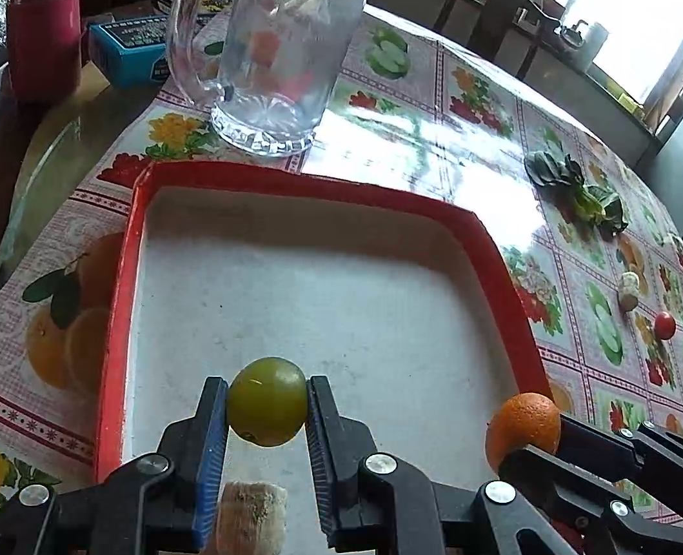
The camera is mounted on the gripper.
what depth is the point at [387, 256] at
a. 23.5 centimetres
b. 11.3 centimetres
a
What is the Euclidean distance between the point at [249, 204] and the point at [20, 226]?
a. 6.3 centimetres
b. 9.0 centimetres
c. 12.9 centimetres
c
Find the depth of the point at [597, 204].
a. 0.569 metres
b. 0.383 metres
b
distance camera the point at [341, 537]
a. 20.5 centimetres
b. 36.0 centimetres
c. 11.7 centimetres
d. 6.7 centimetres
d
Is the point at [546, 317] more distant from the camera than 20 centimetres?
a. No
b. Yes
b
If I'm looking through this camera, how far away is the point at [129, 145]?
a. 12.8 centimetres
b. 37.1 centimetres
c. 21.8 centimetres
c
